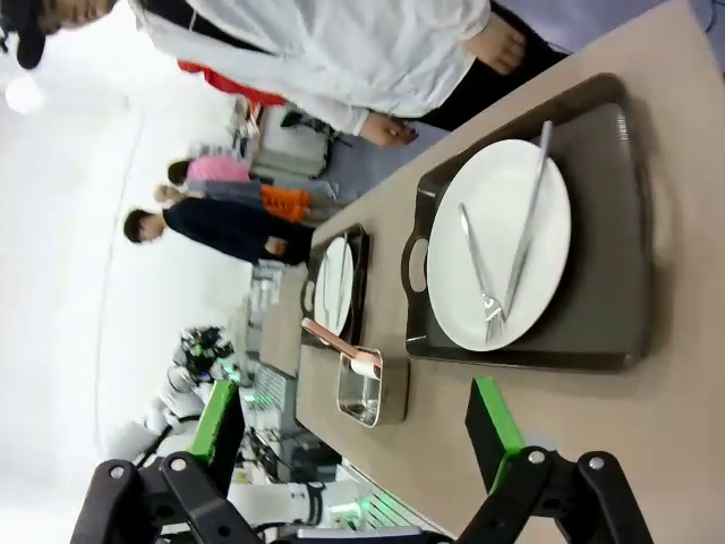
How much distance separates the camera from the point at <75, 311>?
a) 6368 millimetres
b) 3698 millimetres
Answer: b) 3698 millimetres
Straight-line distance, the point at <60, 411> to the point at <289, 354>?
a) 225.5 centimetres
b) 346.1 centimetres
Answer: b) 346.1 centimetres
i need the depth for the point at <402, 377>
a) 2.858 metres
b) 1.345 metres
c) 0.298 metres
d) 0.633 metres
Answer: d) 0.633 metres
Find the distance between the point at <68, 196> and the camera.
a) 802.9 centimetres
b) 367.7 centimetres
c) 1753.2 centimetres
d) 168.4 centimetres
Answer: b) 367.7 centimetres
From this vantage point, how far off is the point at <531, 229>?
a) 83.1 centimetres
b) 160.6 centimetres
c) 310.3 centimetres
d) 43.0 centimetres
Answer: d) 43.0 centimetres
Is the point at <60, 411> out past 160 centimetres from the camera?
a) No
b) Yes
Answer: b) Yes
